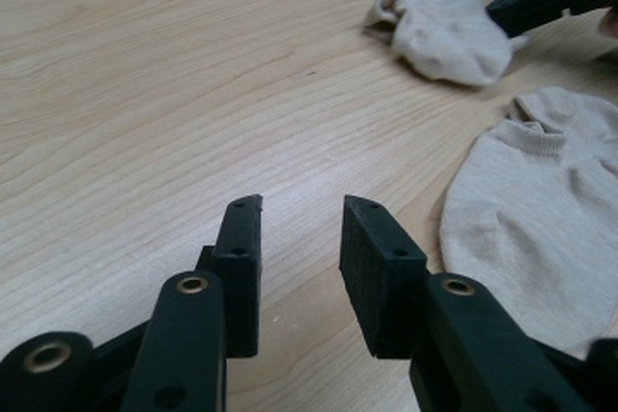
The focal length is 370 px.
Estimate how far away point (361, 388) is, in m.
0.133
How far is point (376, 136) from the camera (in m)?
0.200
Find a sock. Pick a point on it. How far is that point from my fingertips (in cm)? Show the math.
Where the fingertips would meet: pixel (298, 231), depth: about 11.4 cm
Sock: pixel (452, 42), depth: about 22.8 cm
Ahead = object depth - fingertip depth = 22.8 - 11.4 = 11.4 cm
Right of the fingertips: about 10.5 cm
Down from the fingertips: about -10.9 cm
Total distance = sqrt(ahead^2 + right^2 + down^2) = sqrt(11.4^2 + 10.5^2 + (-10.9)^2) = 18.9 cm
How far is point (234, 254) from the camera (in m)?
0.074
